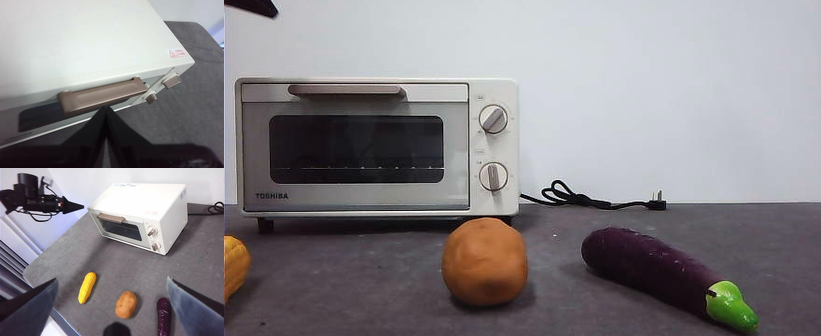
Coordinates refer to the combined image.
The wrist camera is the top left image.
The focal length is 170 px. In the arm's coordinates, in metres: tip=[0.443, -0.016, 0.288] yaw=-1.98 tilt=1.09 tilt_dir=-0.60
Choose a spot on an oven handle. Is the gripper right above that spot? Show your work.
Oven handle: at (103, 94)
Where the gripper would land: (84, 147)
Offset right in the image ≈ 0.022 m
Offset up in the image ≈ 0.074 m
Image right, in the arm's axes = (cos(yaw), sin(yaw)) = (cos(-1.98), sin(-1.98)) = (-0.398, -0.917)
Image up, in the arm's axes = (-sin(yaw), cos(yaw)) = (0.917, -0.398)
Move = offset right × image right + offset up × image up = 0.022 × (-0.398, -0.917) + 0.074 × (0.917, -0.398) = (0.059, -0.050) m
Goal = tip + move = (0.443, -0.016) + (0.059, -0.050) = (0.502, -0.066) m
Distance to move = √(0.059² + (-0.050)²) = 0.077 m
Lined up (within 0.02 m)? 0.077 ≥ 0.02, so no
